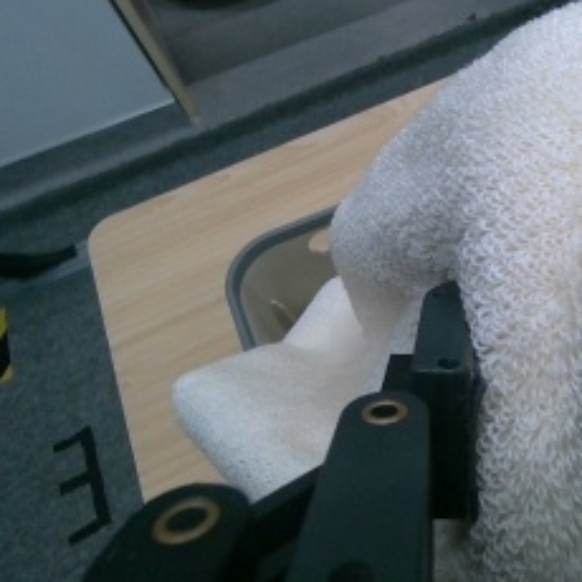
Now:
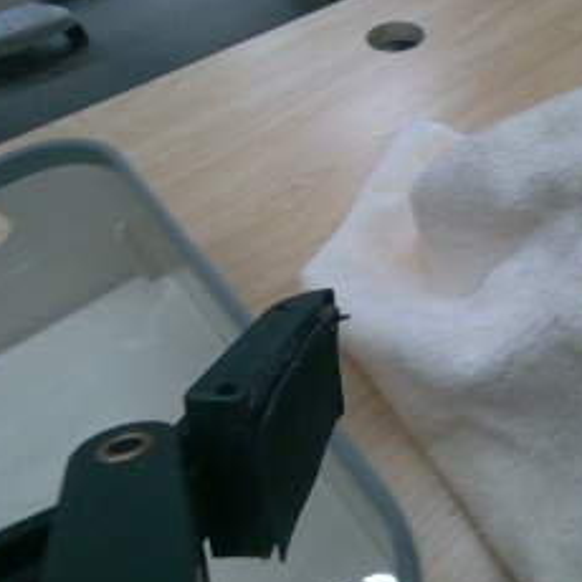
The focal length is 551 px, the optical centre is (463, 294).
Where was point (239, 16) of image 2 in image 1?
out of view
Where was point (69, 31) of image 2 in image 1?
out of view
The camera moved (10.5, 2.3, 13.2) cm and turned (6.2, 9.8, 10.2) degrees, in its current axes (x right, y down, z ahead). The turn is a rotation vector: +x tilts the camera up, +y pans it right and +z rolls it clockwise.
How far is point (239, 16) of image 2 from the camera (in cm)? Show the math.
Match in image 1: out of view, so can't triangulate
Depth ≈ 165.7 cm
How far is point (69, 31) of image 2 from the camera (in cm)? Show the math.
Match in image 1: out of view, so can't triangulate
Depth ≈ 157.0 cm
